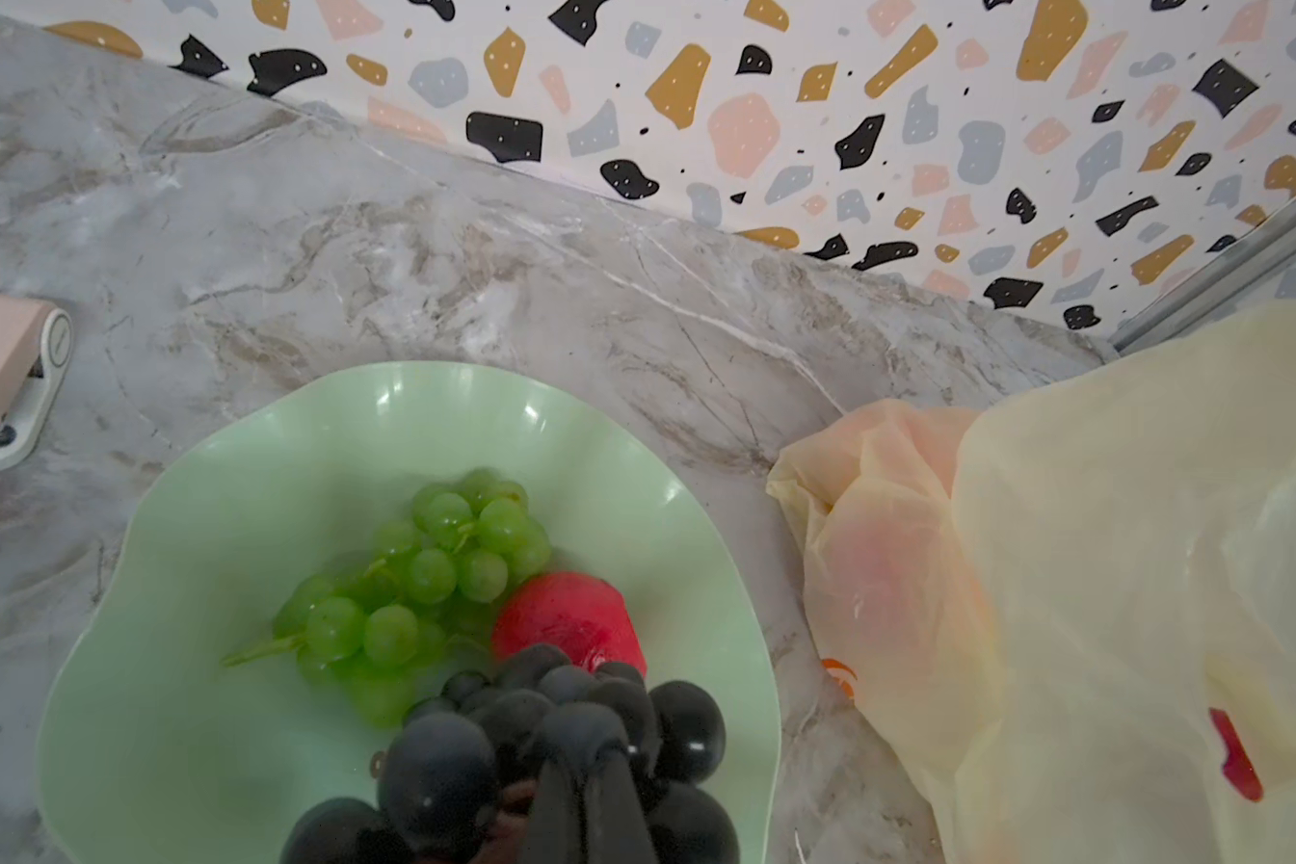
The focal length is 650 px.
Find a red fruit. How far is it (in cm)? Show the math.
Pixel: (566, 609)
Opposite edges: (502, 611), (633, 629)
Apparent size = sqrt((633 - 502)**2 + (629 - 611)**2) = 132 px
Actual size ~ 4.9 cm
Distance from the camera = focal length * actual size / apparent size = 650 * 4.9 / 132 = 24.1 cm
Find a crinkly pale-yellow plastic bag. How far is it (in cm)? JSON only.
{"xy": [1119, 557], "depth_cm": 18.3}
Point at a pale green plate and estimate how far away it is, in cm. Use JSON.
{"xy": [187, 757], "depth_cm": 18.9}
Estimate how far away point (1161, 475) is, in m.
0.178
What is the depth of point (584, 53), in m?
0.427
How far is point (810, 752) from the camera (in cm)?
30.1
